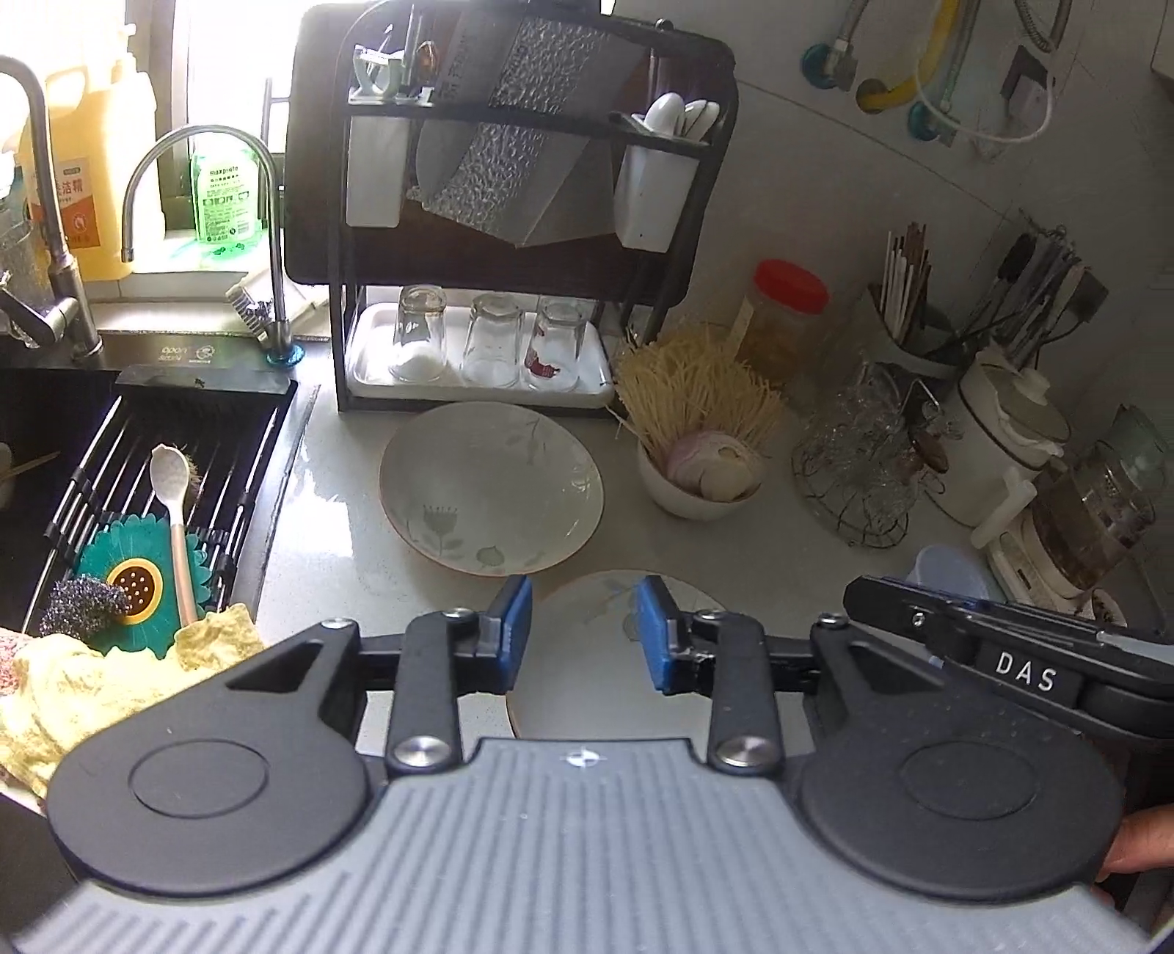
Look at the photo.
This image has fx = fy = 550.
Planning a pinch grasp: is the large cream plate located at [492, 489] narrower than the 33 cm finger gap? Yep.
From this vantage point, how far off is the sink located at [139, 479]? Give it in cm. That's 45.8 cm.
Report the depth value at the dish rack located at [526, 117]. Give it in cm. It's about 33.2 cm away.
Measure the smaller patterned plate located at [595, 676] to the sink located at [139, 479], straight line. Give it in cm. Looks like 52.4 cm.
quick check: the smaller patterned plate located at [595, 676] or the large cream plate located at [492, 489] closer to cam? Closer: the smaller patterned plate
